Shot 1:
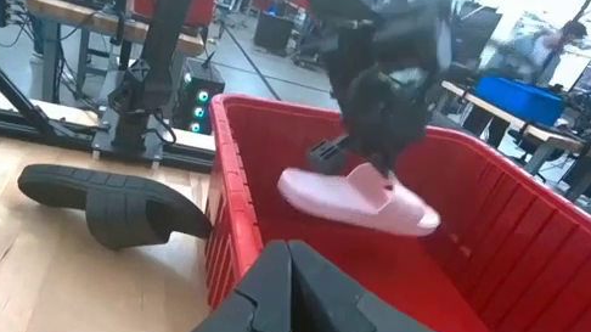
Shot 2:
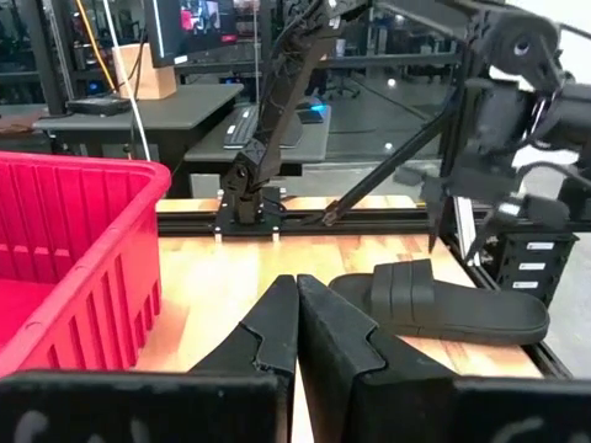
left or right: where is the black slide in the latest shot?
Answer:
Right.
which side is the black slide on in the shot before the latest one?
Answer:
Left.
